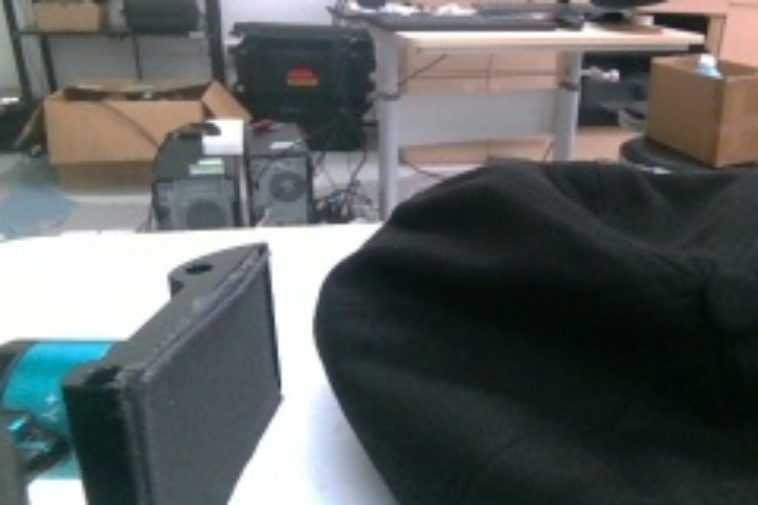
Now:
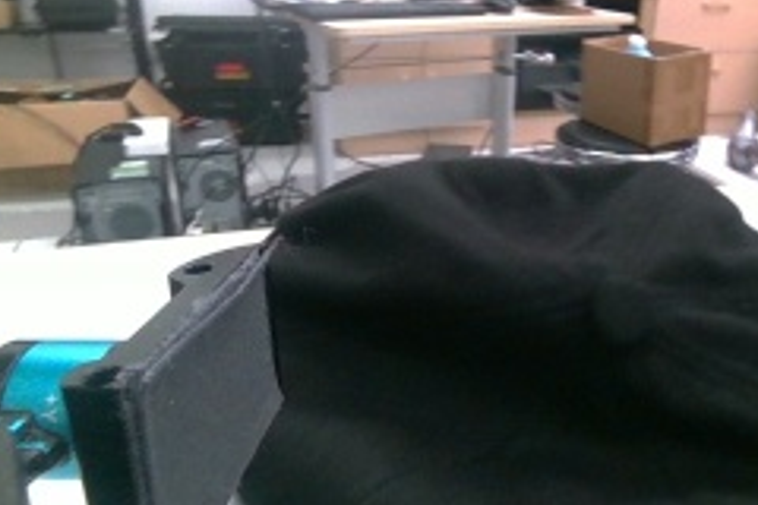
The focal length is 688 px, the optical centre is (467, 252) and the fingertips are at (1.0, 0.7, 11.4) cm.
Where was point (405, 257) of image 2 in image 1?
[527, 244]
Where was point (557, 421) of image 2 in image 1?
[664, 401]
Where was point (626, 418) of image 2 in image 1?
[732, 401]
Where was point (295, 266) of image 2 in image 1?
[416, 250]
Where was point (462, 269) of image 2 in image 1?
[581, 257]
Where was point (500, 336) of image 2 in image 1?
[615, 319]
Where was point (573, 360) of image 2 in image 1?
[683, 345]
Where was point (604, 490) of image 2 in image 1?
[713, 464]
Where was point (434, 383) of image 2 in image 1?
[548, 361]
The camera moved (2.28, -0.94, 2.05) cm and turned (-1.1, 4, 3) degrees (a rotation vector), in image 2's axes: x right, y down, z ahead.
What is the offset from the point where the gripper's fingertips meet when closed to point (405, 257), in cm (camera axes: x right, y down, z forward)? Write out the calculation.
Same point in image 1: (527, 244)
Lens distortion: small
With the camera's turn undone = (527, 244) rotated by (1.1, -4, -3) degrees = (478, 229)
Parallax in x = 478 - 405 = 73 px
Pixels from centre = 478 - 467 = 11 px
Depth = (focal length · move right - pixels from centre · move ahead) / parallax = (688 · 2.28 - 11 · 2.05) / 73 = (1568.64 - 22.55) / 73 = 1546.09 / 73 = 21.2 cm
Right of the camera = (x - centre x) · depth / focal length = (405 - 467) · 21.2 / 688 = -1.9 cm
Down from the camera = (y - centre y) · depth / focal length = (257 - 252) · 21.2 / 688 = 0.2 cm
Offset = (right, down, depth) - fingertips = (-1.9, 0.2, 21.2) - (1.0, 0.7, 11.4) = (-2.9, -0.5, 9.8) cm
Would closing now pinch that exact spot? no
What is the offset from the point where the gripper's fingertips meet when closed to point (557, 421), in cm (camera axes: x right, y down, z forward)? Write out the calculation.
Same point in image 1: (664, 401)
Lens distortion: small
With the camera's turn undone = (664, 401) rotated by (1.1, -4, -3) degrees = (619, 376)
Parallax in x = 619 - 557 = 62 px
Pixels from centre = 619 - 467 = 152 px
Depth = (focal length · move right - pixels from centre · move ahead) / parallax = (688 · 2.28 - 152 · 2.05) / 62 = (1568.64 - 311.6) / 62 = 1257.04 / 62 = 20.3 cm
Right of the camera = (x - centre x) · depth / focal length = (557 - 467) · 20.3 / 688 = 2.7 cm
Down from the camera = (y - centre y) · depth / focal length = (421 - 252) · 20.3 / 688 = 5.0 cm
Offset = (right, down, depth) - fingertips = (2.7, 5.0, 20.3) - (1.0, 0.7, 11.4) = (1.7, 4.3, 8.9) cm
Would closing now pinch that exact spot? no
